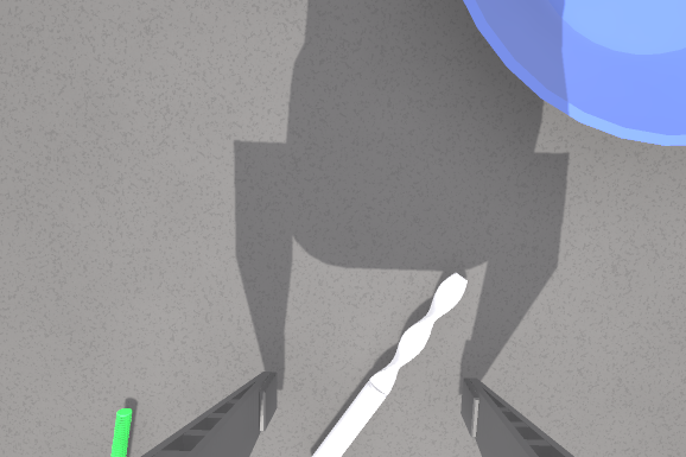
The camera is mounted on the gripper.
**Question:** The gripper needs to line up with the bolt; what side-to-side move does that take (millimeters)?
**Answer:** left by 94 mm

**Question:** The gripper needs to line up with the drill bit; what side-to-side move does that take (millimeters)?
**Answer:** right by 5 mm

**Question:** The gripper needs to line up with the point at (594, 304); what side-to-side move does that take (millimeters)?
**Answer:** right by 85 mm

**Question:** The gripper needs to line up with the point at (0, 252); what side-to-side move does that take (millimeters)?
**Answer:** left by 135 mm

